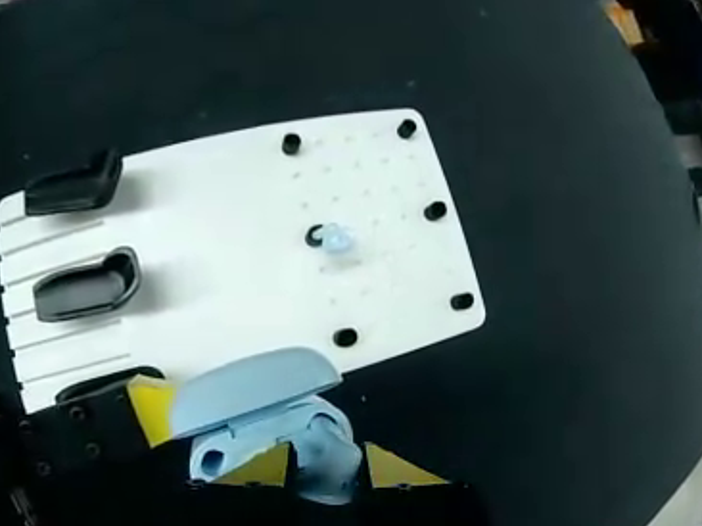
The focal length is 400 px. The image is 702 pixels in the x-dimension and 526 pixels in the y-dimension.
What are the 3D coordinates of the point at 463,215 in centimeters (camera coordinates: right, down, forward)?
(8.0, -3.4, 28.0)

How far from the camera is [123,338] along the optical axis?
19.7cm

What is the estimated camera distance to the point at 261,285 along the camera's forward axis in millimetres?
224

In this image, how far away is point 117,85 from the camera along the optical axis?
0.758 feet

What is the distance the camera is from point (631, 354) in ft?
1.03

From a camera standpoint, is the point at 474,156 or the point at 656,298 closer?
the point at 474,156

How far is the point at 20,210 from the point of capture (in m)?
0.19

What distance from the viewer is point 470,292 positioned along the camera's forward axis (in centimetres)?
25.0

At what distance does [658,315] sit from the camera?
33.6 centimetres

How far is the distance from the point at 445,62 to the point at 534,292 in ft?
0.66

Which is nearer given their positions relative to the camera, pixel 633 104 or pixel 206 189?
pixel 206 189

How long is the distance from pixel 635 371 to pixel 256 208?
36.7cm

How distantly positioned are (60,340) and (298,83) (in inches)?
9.01

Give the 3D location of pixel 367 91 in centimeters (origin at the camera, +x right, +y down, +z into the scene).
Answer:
(1.3, -12.7, 28.0)

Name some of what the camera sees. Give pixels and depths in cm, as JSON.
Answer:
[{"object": "case", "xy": [265, 413], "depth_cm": 9.3}, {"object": "small light blue earbud", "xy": [327, 475], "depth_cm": 9.7}]

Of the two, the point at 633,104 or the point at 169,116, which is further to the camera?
the point at 633,104

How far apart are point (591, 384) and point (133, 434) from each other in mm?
336

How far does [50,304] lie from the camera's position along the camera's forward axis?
16.6cm
